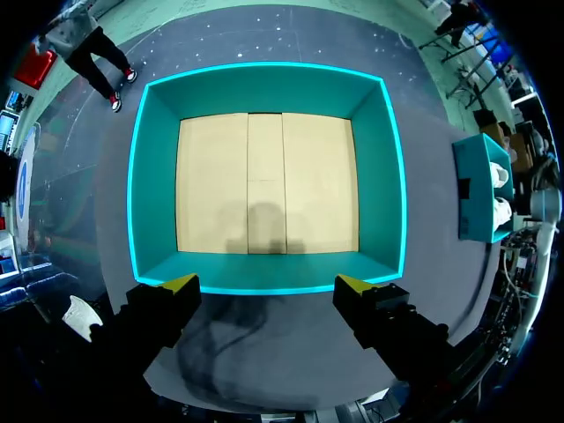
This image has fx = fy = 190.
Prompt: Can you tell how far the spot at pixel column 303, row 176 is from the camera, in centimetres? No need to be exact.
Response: I'd estimate 33cm.

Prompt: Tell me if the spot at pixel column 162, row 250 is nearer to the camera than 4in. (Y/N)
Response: N

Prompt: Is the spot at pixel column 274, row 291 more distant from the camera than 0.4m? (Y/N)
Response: N

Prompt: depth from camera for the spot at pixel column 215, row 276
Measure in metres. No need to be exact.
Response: 0.23m, roughly.

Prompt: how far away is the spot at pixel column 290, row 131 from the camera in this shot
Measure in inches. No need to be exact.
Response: It's 13in away.

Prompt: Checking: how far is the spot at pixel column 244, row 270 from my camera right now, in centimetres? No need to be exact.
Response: The depth is 25cm.

